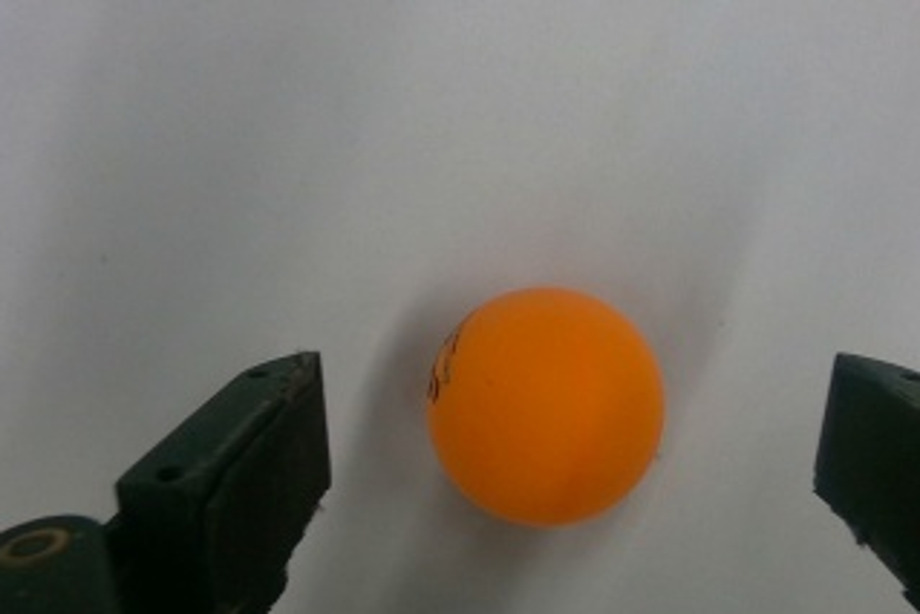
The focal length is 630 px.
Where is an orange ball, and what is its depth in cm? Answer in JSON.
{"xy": [546, 387], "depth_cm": 9.6}
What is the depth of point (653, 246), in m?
0.136
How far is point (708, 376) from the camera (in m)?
0.138
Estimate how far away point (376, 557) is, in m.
0.139
